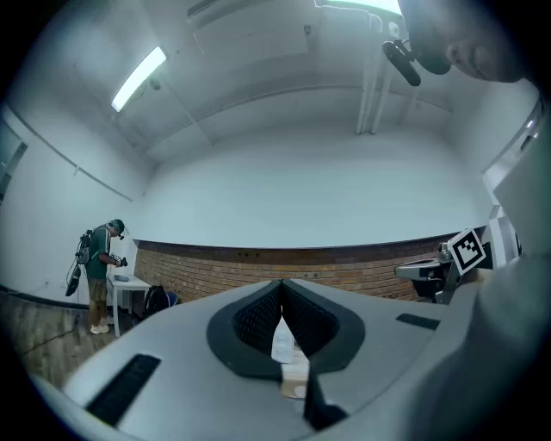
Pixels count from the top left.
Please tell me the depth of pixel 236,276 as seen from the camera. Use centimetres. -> Somewhere near 119 cm.
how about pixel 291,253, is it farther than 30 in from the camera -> Yep.
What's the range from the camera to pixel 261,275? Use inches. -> The camera is 45 in from pixel 261,275.
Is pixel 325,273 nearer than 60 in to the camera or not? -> Yep.
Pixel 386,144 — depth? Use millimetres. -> Maybe 1208 mm.
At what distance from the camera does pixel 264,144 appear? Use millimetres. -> Its depth is about 1577 mm.
